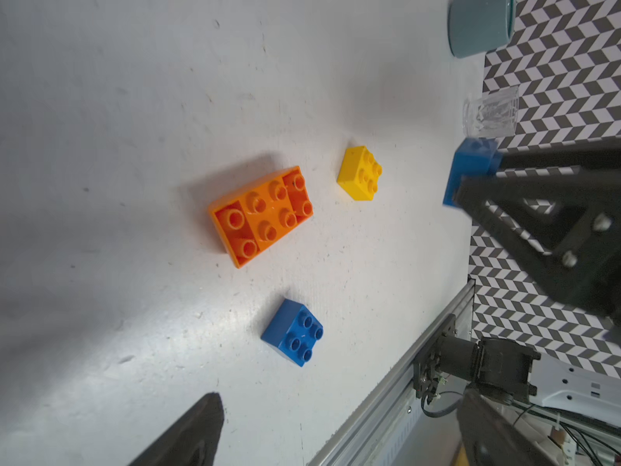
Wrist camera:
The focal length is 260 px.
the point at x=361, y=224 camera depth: 26.1 centimetres
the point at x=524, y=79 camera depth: 54.6 centimetres
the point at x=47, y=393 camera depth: 10.6 centimetres
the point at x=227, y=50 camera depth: 15.1 centimetres
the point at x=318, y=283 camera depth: 22.0 centimetres
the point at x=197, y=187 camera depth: 14.4 centimetres
